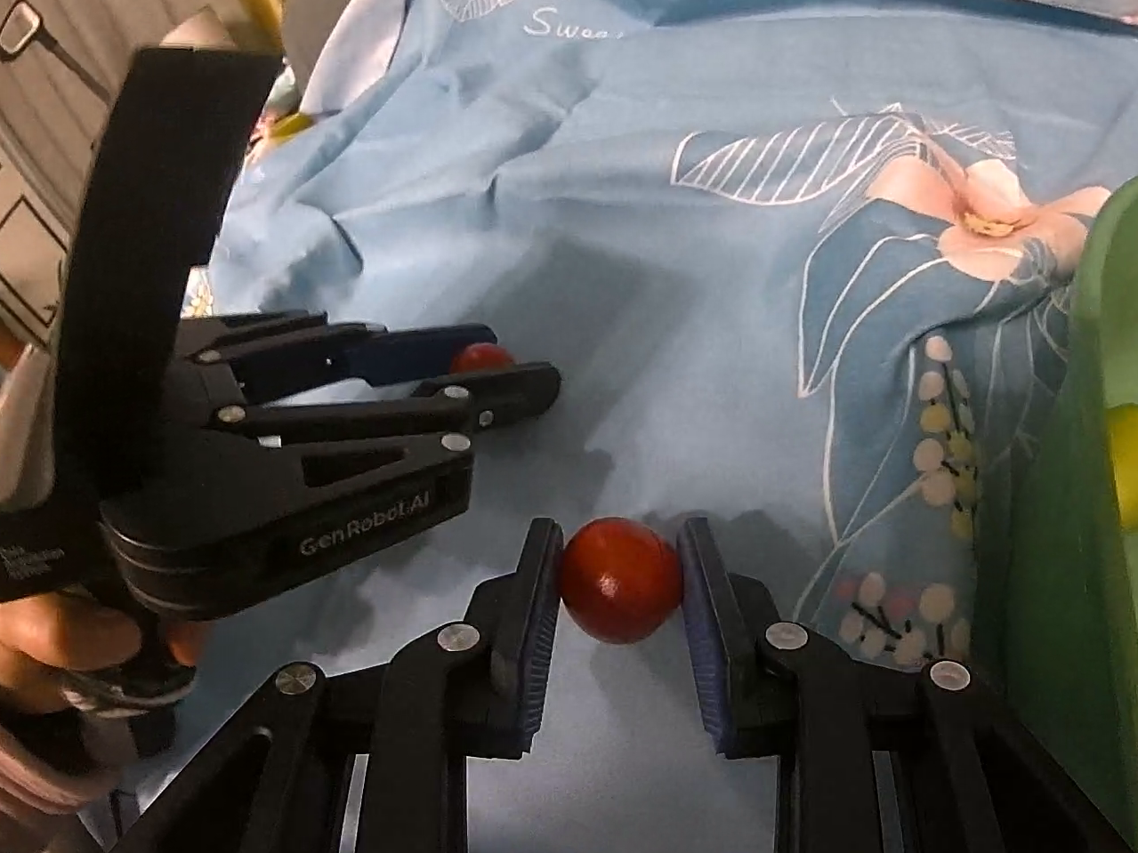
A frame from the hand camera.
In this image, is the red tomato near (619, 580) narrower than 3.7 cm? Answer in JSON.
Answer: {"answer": true}
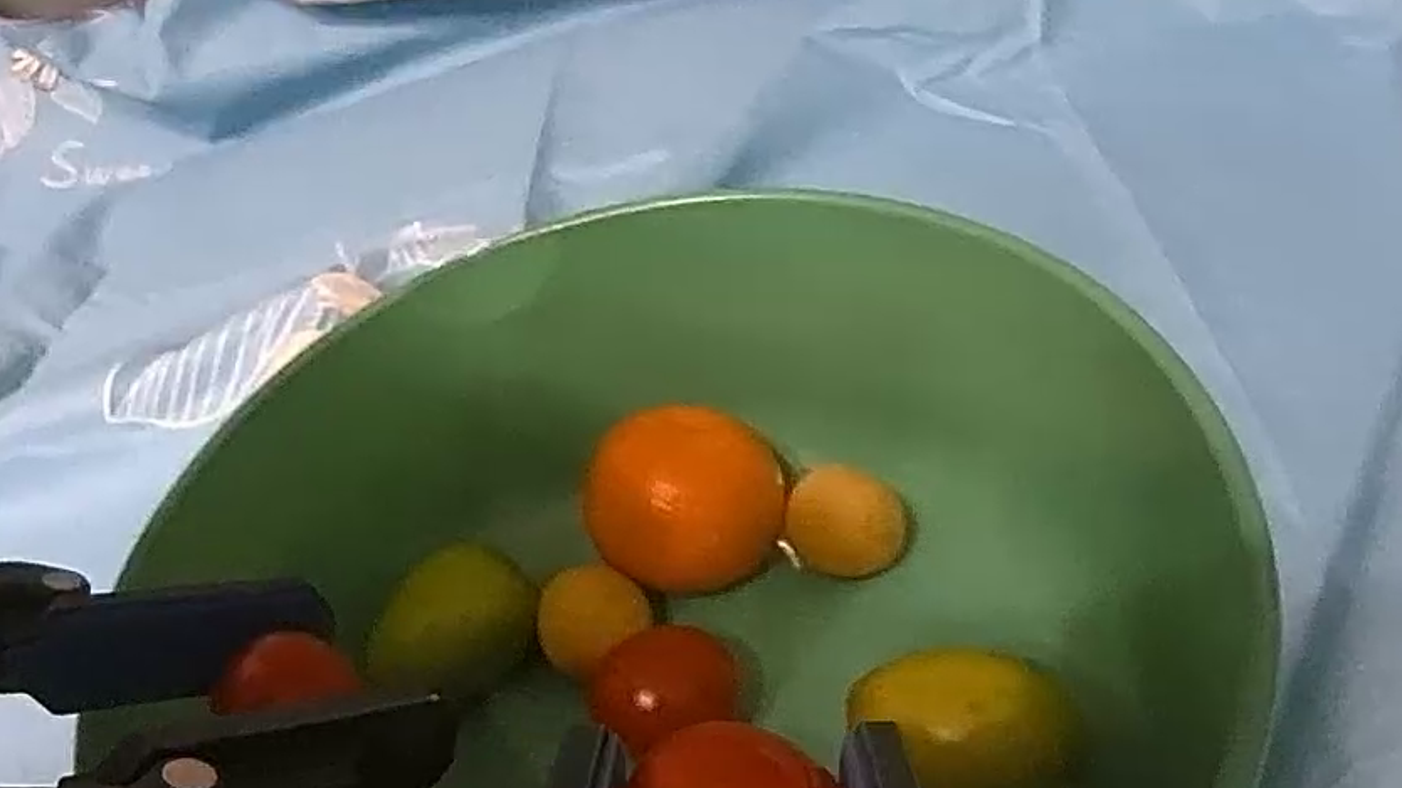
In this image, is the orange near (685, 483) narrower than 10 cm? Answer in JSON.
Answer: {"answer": true}
